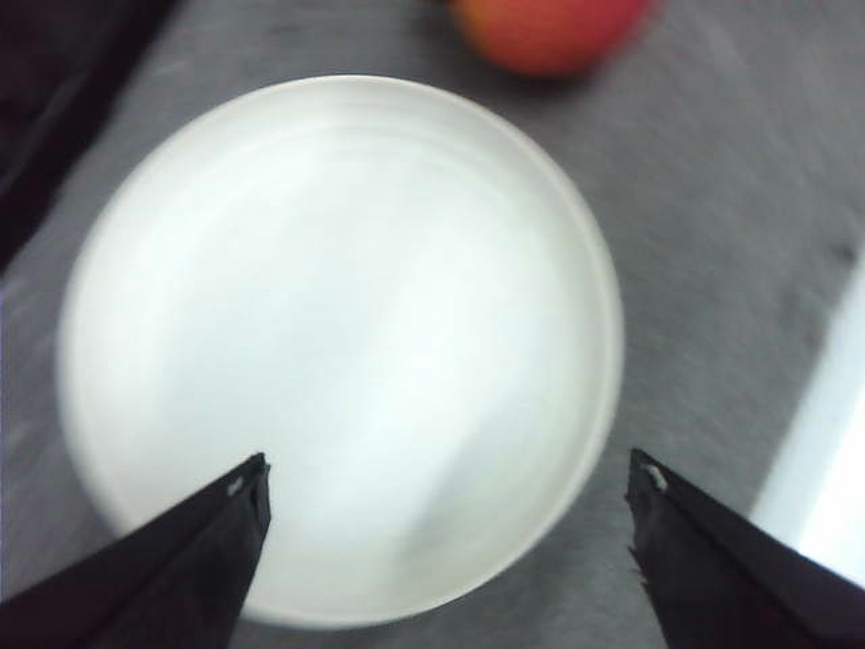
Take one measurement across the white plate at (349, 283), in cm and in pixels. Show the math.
True size: about 21.1 cm
Opposite edges: (113, 199), (574, 494)
Size in pixels = sqrt((574 - 113)^2 + (494 - 199)^2) = 547 px
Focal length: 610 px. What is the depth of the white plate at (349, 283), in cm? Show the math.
Distance = focal length * true size / size in pixels = 610 * 21.1 / 547 = 23.5 cm
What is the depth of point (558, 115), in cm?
26.2
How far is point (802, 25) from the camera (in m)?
0.255
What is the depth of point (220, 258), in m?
0.257
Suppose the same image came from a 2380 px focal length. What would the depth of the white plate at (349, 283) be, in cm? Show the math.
Distance = focal length * true size / size in pixels = 2380 * 21.1 / 547 = 91.8 cm
